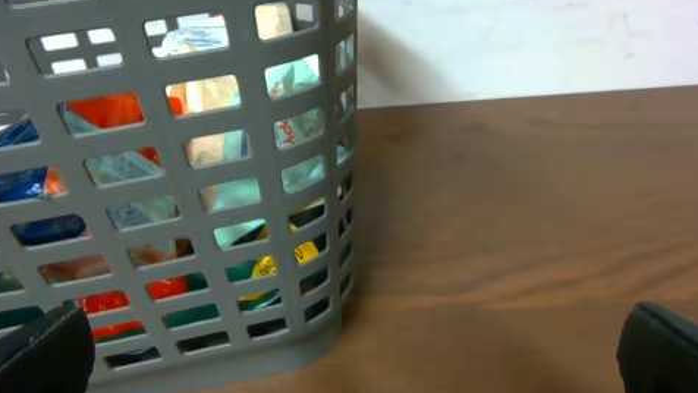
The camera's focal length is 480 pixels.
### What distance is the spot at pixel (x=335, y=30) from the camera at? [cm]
19 centimetres from the camera.

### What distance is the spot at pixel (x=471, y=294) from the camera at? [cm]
33 centimetres from the camera.

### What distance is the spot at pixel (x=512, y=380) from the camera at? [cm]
28 centimetres from the camera.

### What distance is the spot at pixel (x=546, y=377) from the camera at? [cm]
27 centimetres from the camera.

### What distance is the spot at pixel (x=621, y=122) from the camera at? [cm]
52 centimetres from the camera.

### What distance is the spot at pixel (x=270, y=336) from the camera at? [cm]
27 centimetres from the camera.

